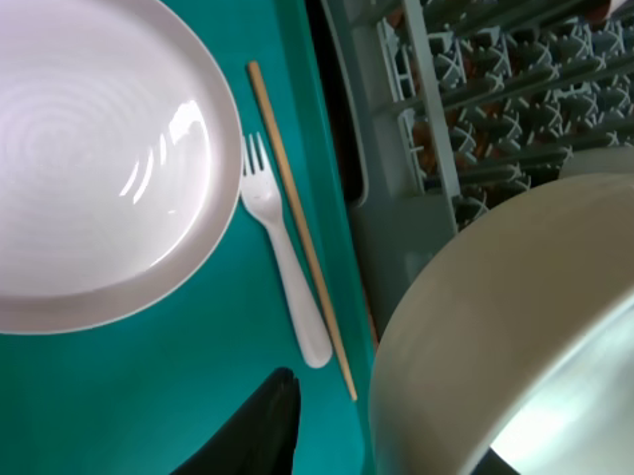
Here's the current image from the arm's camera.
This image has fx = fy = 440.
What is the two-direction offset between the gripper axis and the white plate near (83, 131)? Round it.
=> Left by 14 cm, up by 2 cm.
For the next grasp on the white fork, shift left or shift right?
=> Left.
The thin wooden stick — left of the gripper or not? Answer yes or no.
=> Yes.
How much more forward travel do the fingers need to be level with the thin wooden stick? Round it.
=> 22 cm.
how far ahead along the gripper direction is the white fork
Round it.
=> 19 cm.
